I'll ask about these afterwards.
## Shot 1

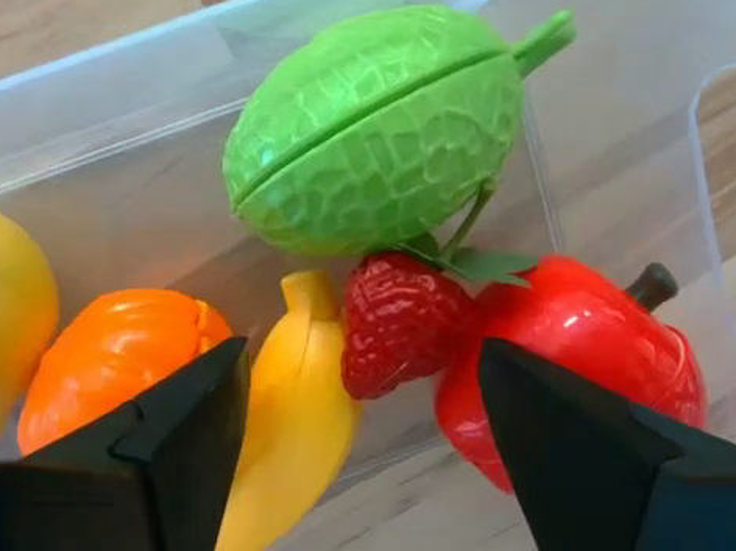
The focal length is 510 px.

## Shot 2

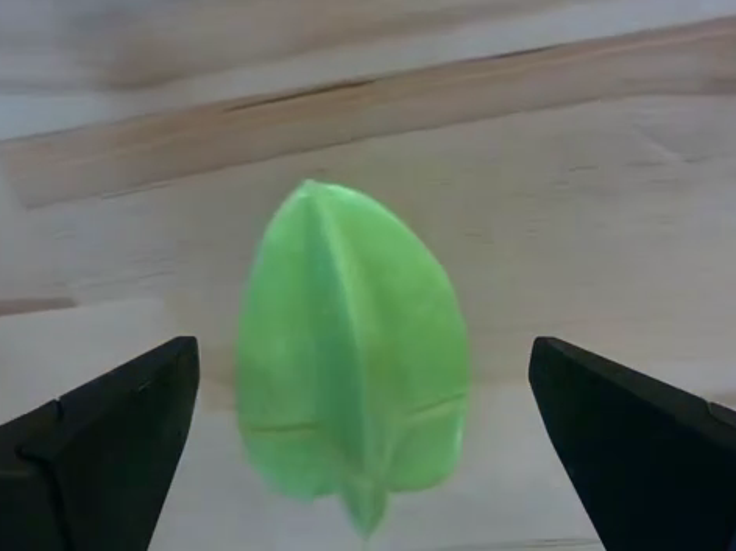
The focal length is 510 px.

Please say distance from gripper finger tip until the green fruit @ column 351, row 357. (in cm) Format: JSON {"estimate_cm": 1.5}
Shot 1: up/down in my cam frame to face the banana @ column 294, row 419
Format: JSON {"estimate": "down"}
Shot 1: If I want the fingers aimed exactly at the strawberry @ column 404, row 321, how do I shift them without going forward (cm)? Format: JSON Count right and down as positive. {"right_cm": 0.7, "down_cm": -0.7}
